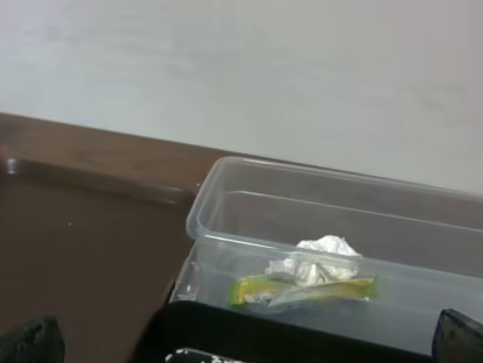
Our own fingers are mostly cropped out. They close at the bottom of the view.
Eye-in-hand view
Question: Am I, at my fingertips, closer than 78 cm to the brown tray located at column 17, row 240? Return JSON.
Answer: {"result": true}

